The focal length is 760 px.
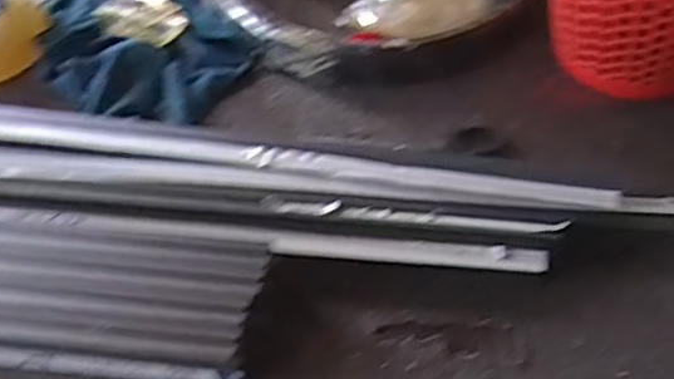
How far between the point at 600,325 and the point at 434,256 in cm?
12.7

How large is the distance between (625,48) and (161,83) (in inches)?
16.15

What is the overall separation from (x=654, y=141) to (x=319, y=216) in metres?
0.293

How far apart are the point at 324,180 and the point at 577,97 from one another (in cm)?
23.2

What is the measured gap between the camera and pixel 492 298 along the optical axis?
0.525 m

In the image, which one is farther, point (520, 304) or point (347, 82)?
point (347, 82)

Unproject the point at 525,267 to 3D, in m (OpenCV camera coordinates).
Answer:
(0.134, 0.056, 0.520)

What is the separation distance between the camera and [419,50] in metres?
0.667

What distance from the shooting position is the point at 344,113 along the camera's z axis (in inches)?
26.36

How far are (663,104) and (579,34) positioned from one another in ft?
0.331

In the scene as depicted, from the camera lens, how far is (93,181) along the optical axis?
0.617 m

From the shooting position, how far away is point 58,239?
570 millimetres

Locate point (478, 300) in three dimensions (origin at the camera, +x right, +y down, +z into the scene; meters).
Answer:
(0.102, 0.079, 0.527)

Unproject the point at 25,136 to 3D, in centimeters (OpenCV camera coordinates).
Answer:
(-24.4, -4.3, 65.7)

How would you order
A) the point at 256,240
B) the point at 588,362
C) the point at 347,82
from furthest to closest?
the point at 347,82 → the point at 256,240 → the point at 588,362

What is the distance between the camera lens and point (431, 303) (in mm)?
537

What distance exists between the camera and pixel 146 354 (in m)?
0.512

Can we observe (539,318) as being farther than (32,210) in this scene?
No

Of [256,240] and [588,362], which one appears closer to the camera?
[588,362]

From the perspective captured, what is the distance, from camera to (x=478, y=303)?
52.7cm

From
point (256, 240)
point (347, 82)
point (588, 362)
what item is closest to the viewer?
point (588, 362)

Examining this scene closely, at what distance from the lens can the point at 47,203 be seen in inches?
24.02

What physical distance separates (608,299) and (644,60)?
0.211 metres
